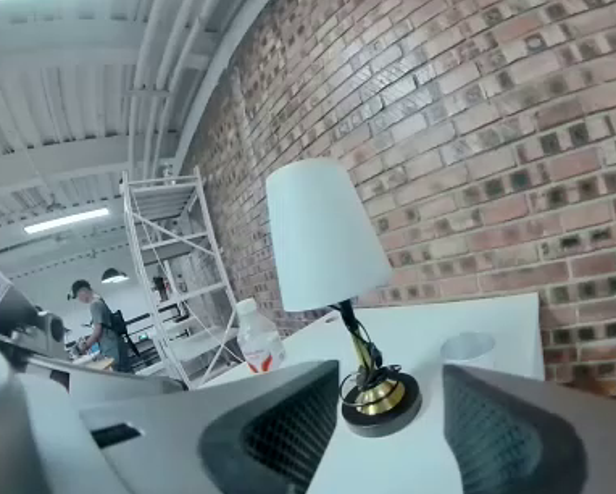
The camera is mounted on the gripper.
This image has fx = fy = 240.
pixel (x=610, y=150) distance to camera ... 217 mm.
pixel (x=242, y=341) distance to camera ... 413 mm.
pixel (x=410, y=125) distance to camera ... 595 mm.
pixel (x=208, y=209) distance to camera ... 2134 mm.
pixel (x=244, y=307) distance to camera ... 422 mm.
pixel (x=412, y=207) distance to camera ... 651 mm.
